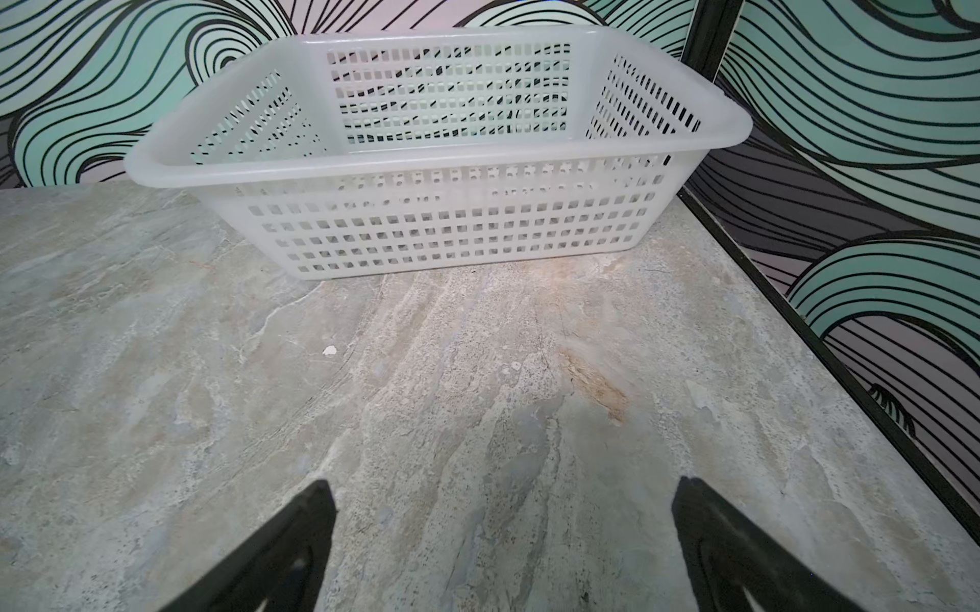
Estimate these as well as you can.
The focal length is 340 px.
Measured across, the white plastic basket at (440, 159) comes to 32.8 cm.
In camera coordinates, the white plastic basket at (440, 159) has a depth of 17.7 cm.
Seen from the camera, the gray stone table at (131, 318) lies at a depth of 23.8 cm.
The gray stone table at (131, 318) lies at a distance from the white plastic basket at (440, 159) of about 24.6 cm.
